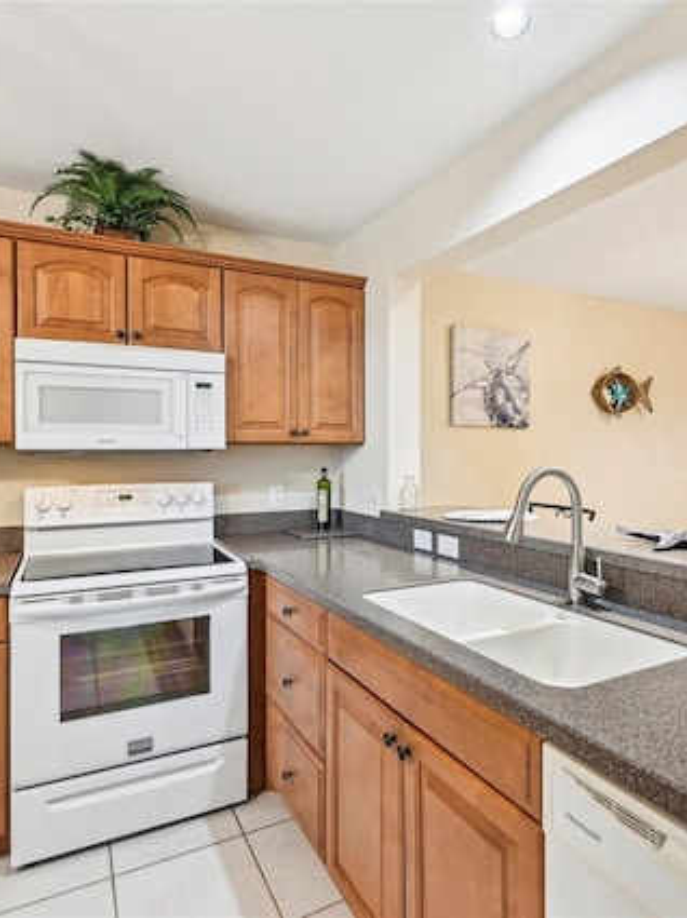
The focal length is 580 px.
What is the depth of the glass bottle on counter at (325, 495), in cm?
290.8
